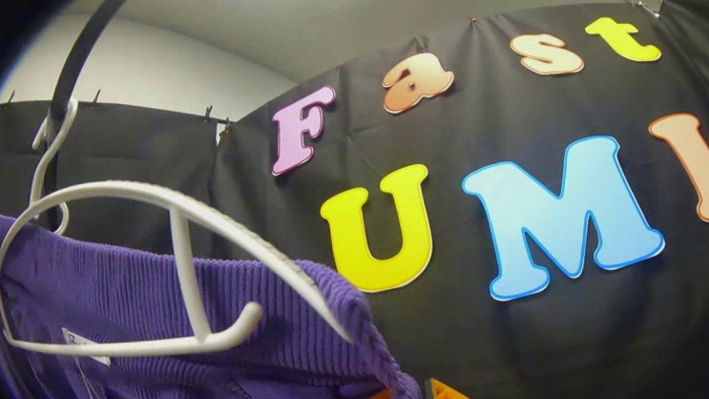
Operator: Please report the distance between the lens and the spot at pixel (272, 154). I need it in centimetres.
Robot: 103.2 cm
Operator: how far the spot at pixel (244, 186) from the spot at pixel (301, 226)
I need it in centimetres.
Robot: 36.0 cm
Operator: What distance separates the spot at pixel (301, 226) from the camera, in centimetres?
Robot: 84.1 cm
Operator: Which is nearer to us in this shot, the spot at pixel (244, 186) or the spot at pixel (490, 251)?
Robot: the spot at pixel (490, 251)
